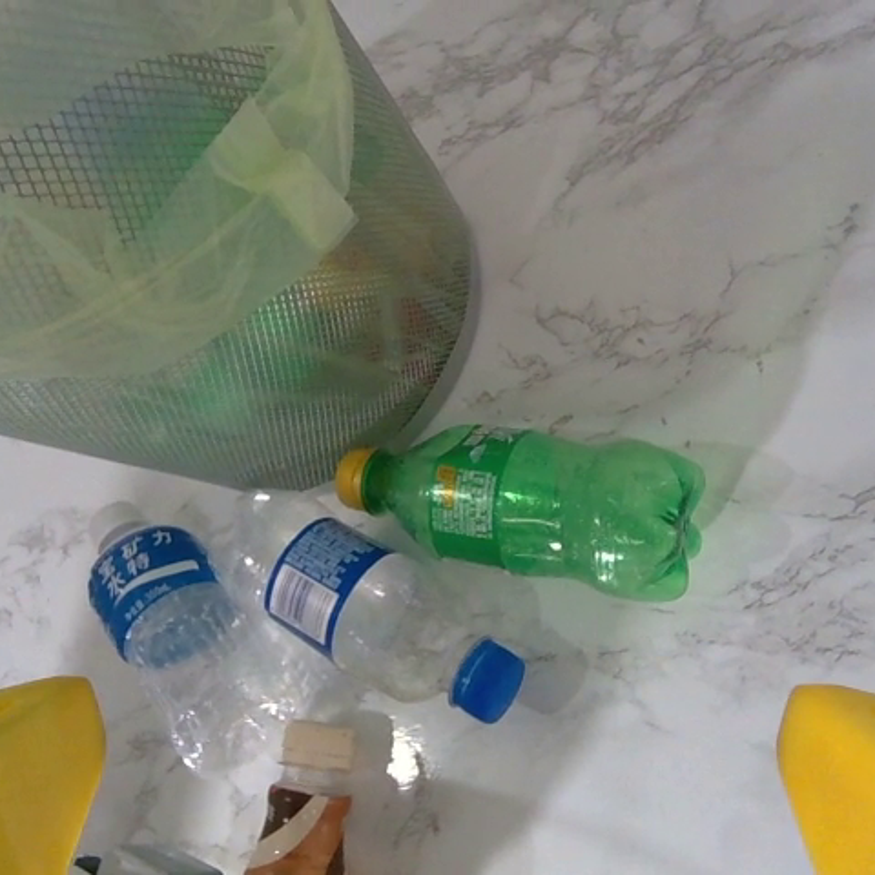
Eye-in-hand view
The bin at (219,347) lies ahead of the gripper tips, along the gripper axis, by 0.170 metres.
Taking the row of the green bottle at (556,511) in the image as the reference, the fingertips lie below it.
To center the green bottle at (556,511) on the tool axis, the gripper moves 0.043 metres right and 0.065 metres down.
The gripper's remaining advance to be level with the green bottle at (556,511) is 0.168 metres.
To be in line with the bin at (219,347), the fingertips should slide 0.078 metres left.
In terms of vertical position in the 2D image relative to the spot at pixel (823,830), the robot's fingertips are further up.
